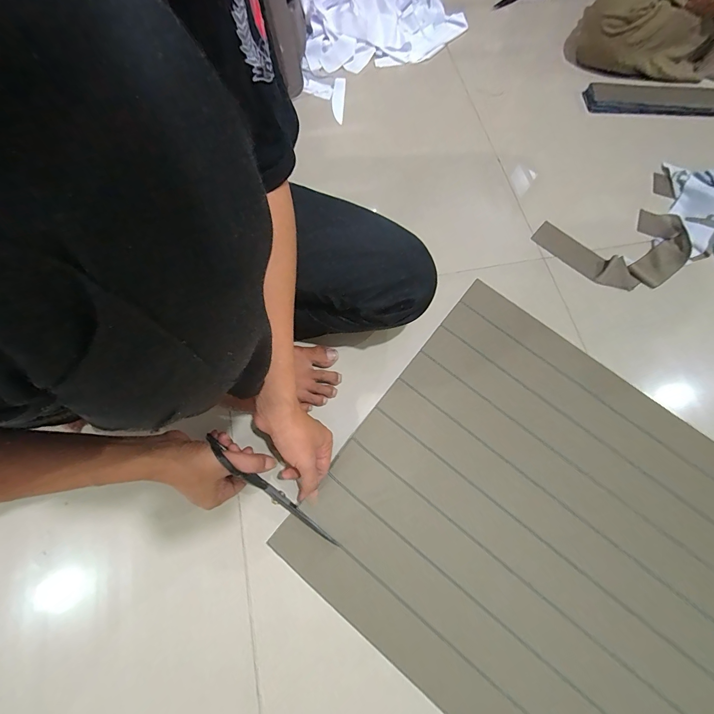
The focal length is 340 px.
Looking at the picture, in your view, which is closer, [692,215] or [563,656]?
[563,656]

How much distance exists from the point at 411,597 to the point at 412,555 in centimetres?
4.8

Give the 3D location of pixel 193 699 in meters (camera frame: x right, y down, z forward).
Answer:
(-0.194, 0.405, 0.404)

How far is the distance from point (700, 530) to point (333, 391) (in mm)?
563

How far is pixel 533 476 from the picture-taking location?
50.7 centimetres

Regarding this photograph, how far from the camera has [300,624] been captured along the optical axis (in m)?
0.434

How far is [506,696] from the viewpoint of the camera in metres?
0.419

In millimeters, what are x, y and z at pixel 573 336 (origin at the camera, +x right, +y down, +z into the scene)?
(376, -36, 593)

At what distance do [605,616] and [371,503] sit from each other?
0.333 m

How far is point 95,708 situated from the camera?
15.46 inches

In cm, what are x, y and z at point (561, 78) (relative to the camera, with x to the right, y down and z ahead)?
(49.8, -67.7, 83.1)

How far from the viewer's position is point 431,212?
0.682m

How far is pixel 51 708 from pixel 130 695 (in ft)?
0.298

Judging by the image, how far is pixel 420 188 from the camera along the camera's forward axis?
699 mm

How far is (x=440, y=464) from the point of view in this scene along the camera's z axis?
51.1 centimetres

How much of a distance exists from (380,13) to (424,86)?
6.92 inches

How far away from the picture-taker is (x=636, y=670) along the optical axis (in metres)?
0.429

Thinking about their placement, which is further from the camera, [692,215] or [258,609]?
[692,215]

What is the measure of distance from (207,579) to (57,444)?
25.3 centimetres

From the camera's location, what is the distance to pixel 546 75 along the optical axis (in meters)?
0.859
